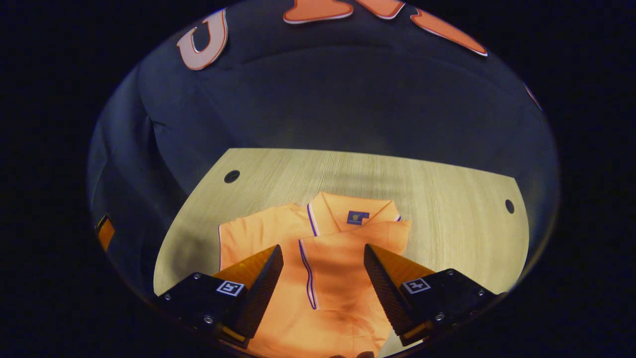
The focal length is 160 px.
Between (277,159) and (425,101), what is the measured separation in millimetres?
416

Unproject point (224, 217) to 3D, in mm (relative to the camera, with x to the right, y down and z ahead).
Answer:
(-220, 90, 320)

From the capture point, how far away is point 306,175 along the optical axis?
39.1cm

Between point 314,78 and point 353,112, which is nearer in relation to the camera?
point 314,78

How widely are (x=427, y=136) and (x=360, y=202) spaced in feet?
0.764

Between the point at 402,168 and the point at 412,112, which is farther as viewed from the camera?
the point at 402,168

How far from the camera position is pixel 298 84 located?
26.7cm

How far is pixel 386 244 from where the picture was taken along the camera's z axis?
23.5 centimetres

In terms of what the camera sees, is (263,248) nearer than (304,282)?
No

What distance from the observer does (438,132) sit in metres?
0.264

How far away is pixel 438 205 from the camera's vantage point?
0.914 ft

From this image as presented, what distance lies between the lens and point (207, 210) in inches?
13.31

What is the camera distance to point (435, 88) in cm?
17.9

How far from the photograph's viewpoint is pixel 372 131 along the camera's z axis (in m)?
0.338

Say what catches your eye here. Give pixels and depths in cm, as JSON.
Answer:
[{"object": "light wooden table", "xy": [447, 189], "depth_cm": 30.2}]

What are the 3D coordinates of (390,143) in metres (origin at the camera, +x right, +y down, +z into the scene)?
(0.176, -0.110, 0.353)

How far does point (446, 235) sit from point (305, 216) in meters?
0.295

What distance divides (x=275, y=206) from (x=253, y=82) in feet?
1.078
